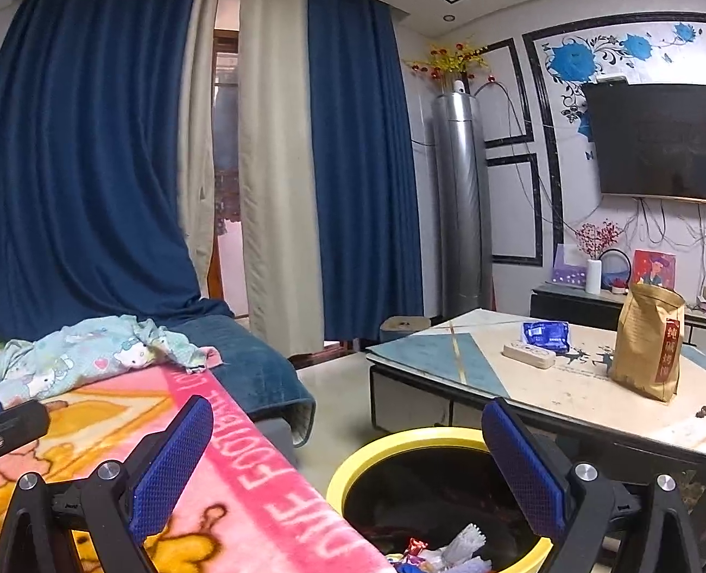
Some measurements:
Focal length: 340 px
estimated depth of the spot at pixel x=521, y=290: 87.7 inches
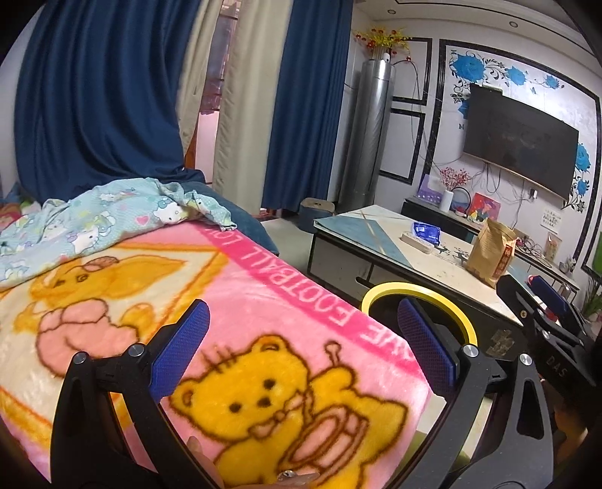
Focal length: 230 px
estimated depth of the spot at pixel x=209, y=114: 56.5 inches
